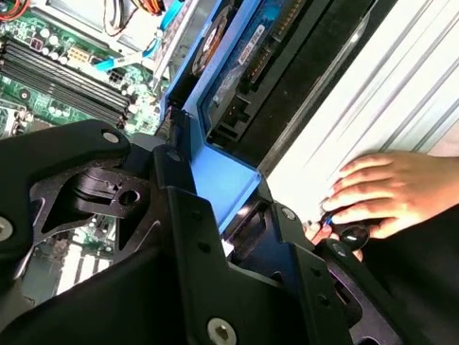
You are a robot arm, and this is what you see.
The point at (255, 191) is 29.2 centimeters above the table.
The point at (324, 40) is 27.8 centimeters above the table.
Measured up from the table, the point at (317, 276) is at 33.9 centimeters.
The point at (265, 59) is 27.4 centimeters above the table.
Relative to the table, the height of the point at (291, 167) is 0.0 centimeters.
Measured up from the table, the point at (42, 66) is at 1.7 centimeters.
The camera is 40.4 centimeters above the table.
